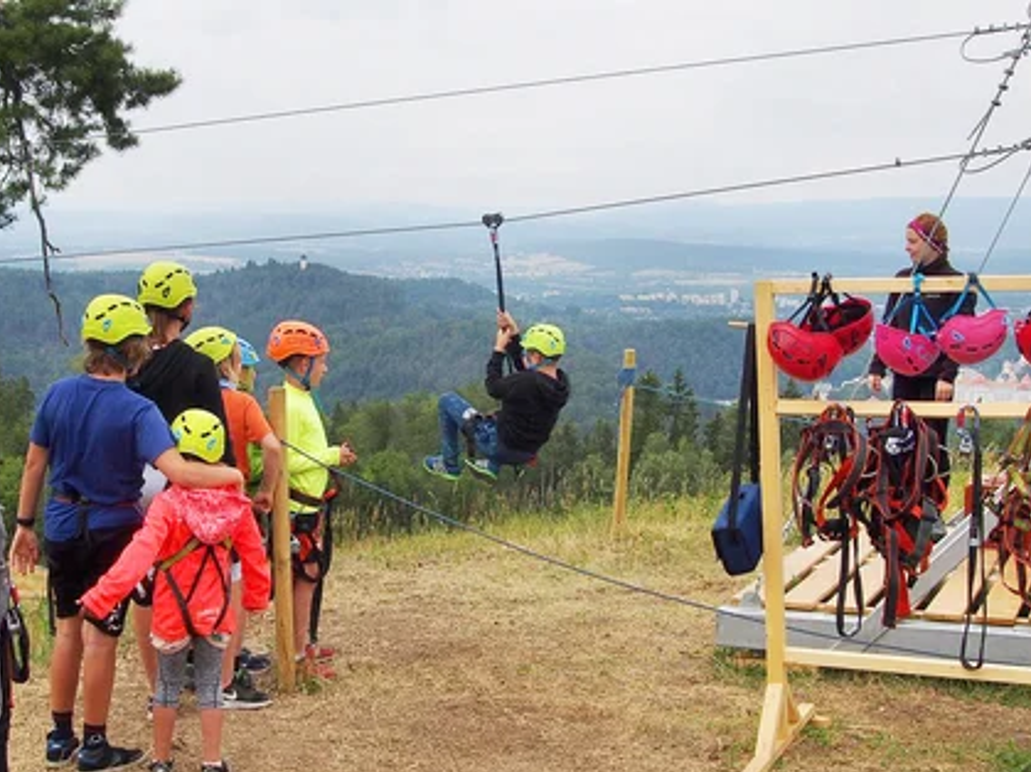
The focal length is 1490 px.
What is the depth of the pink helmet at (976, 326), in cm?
573.0
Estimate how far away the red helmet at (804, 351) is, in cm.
596.1
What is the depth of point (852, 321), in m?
6.012
